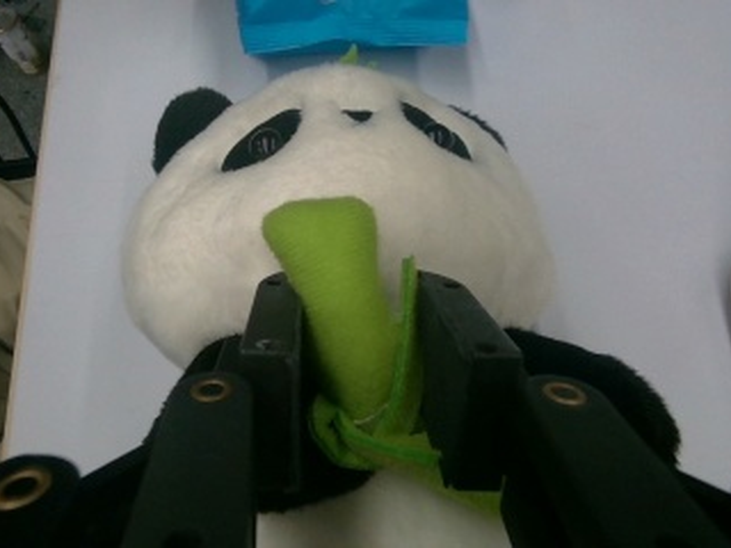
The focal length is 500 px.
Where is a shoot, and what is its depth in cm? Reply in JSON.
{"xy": [343, 309], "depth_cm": 9.3}
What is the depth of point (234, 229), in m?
0.110
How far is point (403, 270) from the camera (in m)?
0.103
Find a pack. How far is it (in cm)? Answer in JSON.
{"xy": [350, 23], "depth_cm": 23.8}
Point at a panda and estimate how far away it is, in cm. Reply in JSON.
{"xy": [332, 156], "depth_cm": 13.0}
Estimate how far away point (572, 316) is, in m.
0.221
